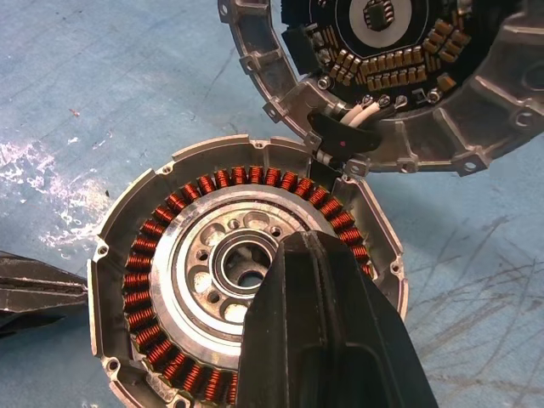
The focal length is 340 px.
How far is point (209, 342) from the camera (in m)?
0.102
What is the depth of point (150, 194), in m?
0.117
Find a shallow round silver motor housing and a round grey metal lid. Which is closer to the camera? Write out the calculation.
Shallow round silver motor housing: at (168, 306), depth: about 10.6 cm
Round grey metal lid: at (491, 114), depth: about 7.8 cm
Compare the depths: 7.8 < 10.6
Answer: round grey metal lid
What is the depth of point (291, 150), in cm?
13.0
